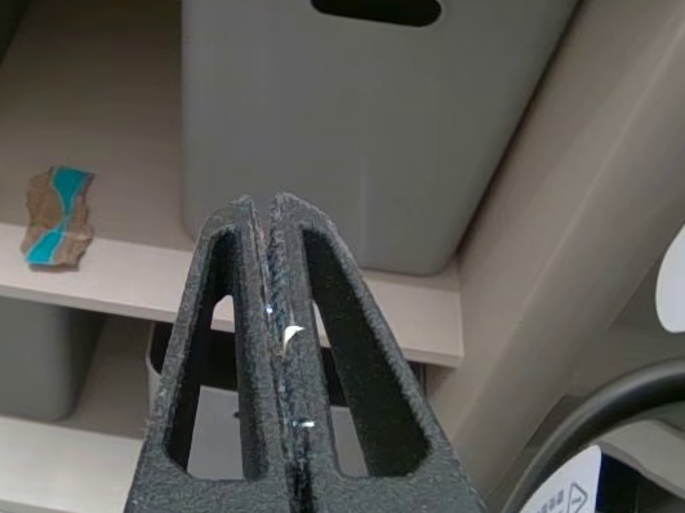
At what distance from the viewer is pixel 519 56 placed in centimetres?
55.2

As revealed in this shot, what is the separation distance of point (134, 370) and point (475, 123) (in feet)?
2.13

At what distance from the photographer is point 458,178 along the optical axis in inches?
25.07

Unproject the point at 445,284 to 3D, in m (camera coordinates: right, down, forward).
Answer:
(0.083, 0.023, 0.732)

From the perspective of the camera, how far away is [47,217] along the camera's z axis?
70.4 cm

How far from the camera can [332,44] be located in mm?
542

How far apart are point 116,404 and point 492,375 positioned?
58.2 cm

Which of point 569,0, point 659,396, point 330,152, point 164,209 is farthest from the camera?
point 164,209

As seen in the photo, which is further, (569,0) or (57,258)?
(57,258)

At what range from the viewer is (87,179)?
74.0cm

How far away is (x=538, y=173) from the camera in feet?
1.88

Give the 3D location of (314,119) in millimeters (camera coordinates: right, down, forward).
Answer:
(-21, -96, 593)

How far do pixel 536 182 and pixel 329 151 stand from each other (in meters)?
0.14

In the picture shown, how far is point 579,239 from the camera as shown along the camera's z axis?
51.9cm

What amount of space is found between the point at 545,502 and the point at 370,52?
28.5cm

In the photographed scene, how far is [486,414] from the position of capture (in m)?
0.67

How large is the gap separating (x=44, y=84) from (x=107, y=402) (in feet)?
1.41

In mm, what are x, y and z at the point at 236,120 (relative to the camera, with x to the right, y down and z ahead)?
(-76, -97, 600)

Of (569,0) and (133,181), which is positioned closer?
(569,0)

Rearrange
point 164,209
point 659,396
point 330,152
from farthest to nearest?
point 164,209 → point 330,152 → point 659,396

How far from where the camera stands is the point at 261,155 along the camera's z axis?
62.5cm

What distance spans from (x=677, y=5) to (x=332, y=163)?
0.870ft

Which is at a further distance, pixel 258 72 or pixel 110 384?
pixel 110 384
